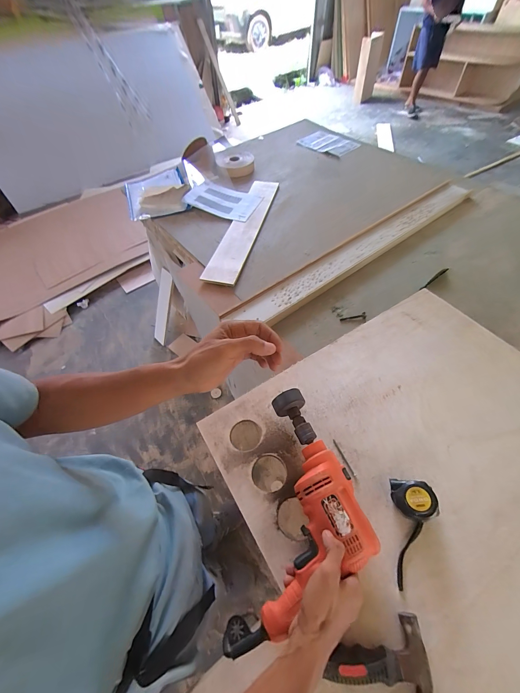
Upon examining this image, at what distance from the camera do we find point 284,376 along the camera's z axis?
0.64 metres

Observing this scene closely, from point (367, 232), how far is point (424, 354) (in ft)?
1.75

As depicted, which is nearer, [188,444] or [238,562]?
[238,562]

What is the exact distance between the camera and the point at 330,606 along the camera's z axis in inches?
13.02

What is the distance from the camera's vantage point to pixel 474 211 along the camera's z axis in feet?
3.44

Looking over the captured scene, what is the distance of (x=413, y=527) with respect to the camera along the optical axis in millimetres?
455

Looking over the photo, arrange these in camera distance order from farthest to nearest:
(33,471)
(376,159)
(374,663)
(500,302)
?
1. (376,159)
2. (500,302)
3. (374,663)
4. (33,471)

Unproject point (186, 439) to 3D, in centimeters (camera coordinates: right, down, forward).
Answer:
(-36.6, 46.7, 139.6)

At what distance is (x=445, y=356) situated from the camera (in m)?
0.64

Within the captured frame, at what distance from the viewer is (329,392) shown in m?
0.61

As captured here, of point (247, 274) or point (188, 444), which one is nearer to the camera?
point (247, 274)

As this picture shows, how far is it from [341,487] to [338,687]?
0.24 m

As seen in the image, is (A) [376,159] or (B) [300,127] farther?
(B) [300,127]

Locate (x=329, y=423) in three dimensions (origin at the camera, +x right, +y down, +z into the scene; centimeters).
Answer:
(14.3, 15.8, 57.3)

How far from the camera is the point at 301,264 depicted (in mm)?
926

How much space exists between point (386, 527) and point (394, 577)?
0.209 feet

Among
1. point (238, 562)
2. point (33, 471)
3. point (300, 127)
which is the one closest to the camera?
point (33, 471)

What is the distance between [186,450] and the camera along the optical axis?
1370 mm

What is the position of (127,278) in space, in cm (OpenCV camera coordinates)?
(-98.0, -50.0, 206.1)

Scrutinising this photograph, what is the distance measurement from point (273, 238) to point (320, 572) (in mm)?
976

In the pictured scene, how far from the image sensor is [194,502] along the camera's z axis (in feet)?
1.94

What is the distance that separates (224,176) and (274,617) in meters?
1.50

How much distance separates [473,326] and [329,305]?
356 mm
